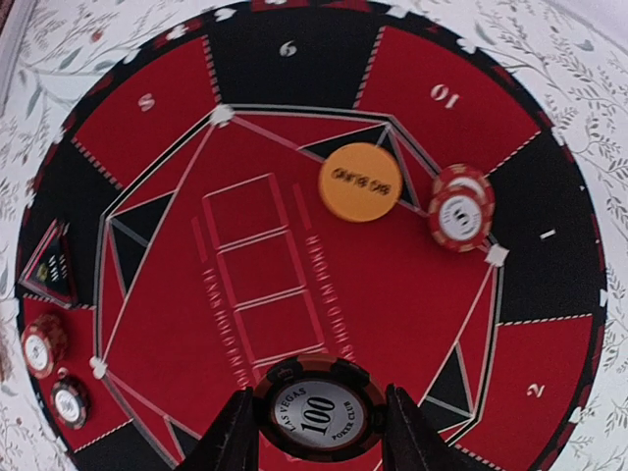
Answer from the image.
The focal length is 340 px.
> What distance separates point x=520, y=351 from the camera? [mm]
187 mm.
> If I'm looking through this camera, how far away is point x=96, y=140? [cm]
21.3 cm.
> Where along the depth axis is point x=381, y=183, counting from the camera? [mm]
197 mm.
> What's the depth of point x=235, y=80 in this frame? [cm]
21.1 cm.
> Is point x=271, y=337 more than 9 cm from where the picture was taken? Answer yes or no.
Yes.
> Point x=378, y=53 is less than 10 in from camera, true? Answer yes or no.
Yes.
